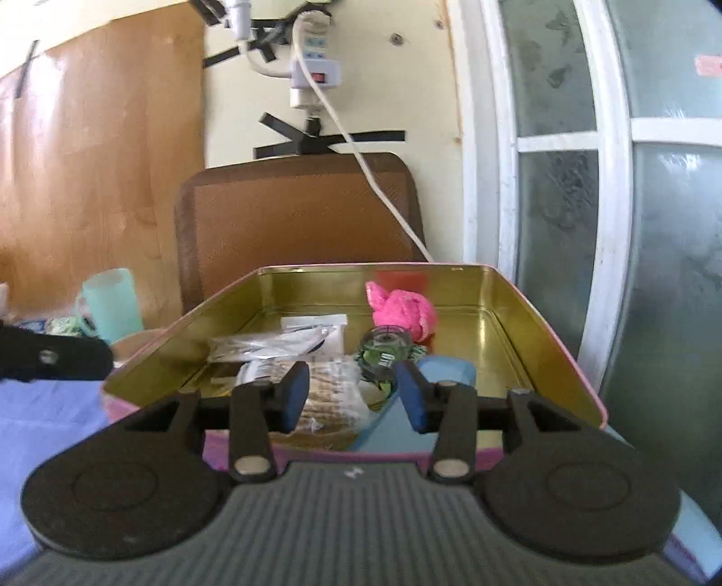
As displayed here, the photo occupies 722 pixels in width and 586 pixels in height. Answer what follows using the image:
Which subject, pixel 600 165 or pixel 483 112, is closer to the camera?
pixel 600 165

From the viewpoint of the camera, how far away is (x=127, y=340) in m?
0.27

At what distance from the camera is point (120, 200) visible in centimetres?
42.5

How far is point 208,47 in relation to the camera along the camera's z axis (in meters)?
0.39

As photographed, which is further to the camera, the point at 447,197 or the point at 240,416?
the point at 447,197

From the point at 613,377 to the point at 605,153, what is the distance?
0.791 ft

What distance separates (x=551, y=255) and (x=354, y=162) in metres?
0.32

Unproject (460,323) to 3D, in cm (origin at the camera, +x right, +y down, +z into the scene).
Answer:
(13.3, 4.9, 39.4)

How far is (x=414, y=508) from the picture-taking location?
0.146 feet

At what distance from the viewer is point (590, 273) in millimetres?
336

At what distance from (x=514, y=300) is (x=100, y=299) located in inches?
20.29

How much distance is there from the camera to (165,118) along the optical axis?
0.40m

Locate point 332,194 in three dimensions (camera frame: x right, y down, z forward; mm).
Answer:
(-29, -130, 469)

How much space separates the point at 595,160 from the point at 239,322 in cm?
47.3

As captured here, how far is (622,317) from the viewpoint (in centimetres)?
26.3

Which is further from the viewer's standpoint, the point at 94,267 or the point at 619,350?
the point at 94,267

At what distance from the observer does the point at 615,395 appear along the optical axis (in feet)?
0.89

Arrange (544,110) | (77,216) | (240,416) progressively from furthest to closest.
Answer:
(77,216)
(544,110)
(240,416)

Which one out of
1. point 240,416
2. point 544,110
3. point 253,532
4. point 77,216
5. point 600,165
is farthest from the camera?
point 77,216

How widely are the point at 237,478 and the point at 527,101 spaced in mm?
543

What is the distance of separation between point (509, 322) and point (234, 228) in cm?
37.8

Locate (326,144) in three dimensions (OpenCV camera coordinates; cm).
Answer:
(-3.9, -21.2, 47.3)

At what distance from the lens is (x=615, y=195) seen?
0.780 feet
